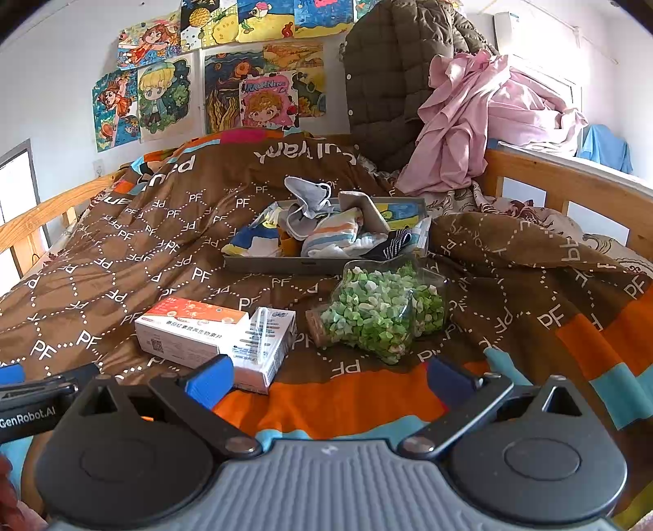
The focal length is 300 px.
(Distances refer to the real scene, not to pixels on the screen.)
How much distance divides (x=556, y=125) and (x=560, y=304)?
57.3cm

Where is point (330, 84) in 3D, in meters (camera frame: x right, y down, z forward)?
(-0.001, -0.880, 1.136)

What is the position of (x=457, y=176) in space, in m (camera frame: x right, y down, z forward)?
(0.268, -0.226, 0.574)

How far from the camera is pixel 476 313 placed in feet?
1.181

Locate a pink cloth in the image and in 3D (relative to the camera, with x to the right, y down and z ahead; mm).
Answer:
(490, 119), at (366, -378, 552)

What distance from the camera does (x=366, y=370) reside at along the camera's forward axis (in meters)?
0.310

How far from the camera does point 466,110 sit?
0.566m

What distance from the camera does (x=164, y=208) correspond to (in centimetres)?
66.9

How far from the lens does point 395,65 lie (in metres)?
0.763

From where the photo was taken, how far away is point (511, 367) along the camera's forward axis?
0.788ft

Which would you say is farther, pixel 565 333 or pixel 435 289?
pixel 435 289

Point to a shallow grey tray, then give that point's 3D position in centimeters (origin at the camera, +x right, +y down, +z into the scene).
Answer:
(286,266), at (-7.5, -2.9, 50.5)

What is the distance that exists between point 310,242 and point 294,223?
0.226 ft

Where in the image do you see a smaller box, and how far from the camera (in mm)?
(265, 339), 335 mm

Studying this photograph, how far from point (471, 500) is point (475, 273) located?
42.1cm

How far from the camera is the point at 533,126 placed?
1.669ft

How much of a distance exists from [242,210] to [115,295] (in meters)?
0.382

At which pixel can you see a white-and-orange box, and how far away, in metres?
(192, 327), 0.322 metres

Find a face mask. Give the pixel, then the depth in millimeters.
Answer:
(304, 192), 517 millimeters

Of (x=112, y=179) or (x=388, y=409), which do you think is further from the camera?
(x=112, y=179)

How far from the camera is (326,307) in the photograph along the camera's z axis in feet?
1.188

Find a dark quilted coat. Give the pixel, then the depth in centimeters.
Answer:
[388, 74], 79.2 centimeters

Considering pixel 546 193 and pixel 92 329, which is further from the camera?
pixel 546 193
